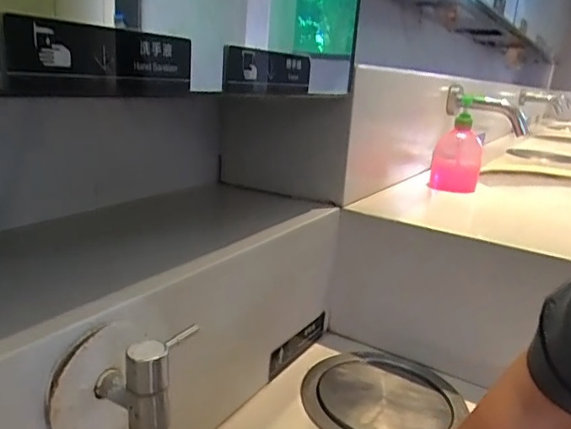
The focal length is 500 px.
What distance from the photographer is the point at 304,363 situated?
2.174ft

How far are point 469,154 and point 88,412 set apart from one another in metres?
0.754

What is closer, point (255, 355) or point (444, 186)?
point (255, 355)

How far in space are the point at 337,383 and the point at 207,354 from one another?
0.196m

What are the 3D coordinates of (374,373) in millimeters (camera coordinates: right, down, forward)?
(119, 212, 661)

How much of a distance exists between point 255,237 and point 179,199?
199mm

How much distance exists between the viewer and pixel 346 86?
0.645 metres

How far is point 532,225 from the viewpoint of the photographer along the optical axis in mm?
1187

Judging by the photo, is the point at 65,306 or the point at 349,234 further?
the point at 349,234

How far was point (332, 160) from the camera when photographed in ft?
3.030

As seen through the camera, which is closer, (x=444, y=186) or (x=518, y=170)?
(x=444, y=186)

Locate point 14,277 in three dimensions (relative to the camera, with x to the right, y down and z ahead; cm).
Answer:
(-26.3, 6.1, 48.2)

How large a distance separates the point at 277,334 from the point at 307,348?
3.90 inches

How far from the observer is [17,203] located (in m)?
0.518

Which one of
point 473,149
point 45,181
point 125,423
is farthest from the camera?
point 473,149

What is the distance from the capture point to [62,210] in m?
0.566

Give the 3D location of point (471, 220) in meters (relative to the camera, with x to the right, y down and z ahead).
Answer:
(0.449, 0.015, 1.202)

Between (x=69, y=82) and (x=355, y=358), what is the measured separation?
1.720 ft

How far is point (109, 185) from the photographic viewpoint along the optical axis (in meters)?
0.562

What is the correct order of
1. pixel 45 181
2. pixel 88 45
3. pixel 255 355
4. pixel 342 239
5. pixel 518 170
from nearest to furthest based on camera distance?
pixel 88 45, pixel 45 181, pixel 255 355, pixel 342 239, pixel 518 170

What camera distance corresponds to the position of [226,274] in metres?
0.499

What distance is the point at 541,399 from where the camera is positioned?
0.317 m

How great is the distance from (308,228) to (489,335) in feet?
0.986
